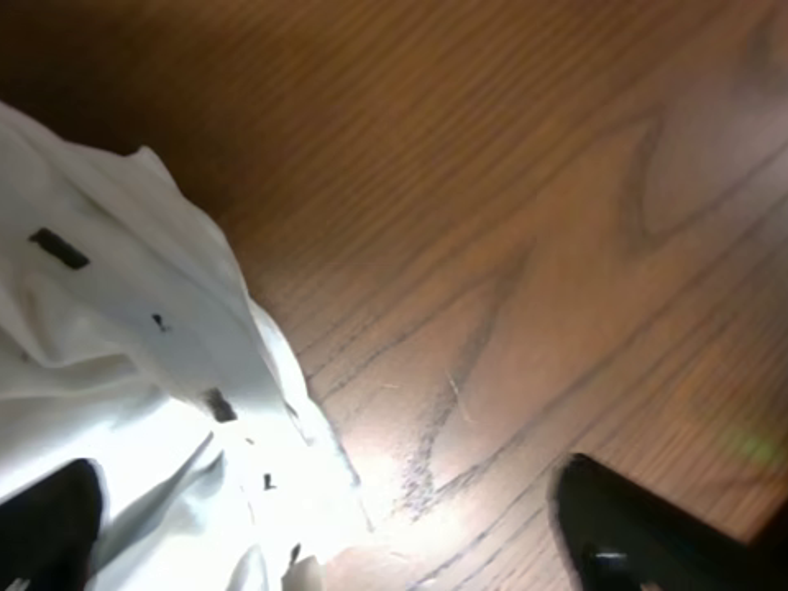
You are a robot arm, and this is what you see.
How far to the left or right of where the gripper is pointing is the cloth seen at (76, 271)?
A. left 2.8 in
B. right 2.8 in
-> A.
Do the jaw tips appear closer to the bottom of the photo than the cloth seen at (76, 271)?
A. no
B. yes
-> B.
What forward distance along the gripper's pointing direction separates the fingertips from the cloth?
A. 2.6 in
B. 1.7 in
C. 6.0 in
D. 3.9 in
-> A.
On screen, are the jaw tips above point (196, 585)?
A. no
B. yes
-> B.
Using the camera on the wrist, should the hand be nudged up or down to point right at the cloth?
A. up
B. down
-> A.
